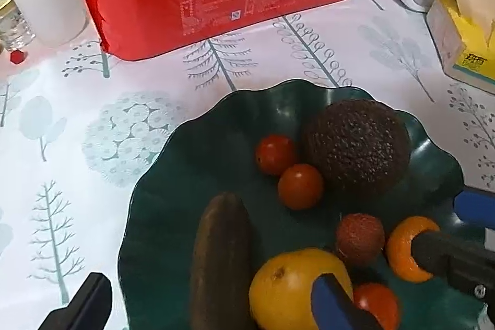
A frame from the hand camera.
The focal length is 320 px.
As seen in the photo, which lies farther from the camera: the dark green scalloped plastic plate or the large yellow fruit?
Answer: Farther: the dark green scalloped plastic plate
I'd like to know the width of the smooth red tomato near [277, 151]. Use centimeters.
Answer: Probably around 2.5 centimeters.
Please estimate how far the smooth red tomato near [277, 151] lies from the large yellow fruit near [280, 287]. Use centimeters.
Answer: Close to 8.8 centimeters.
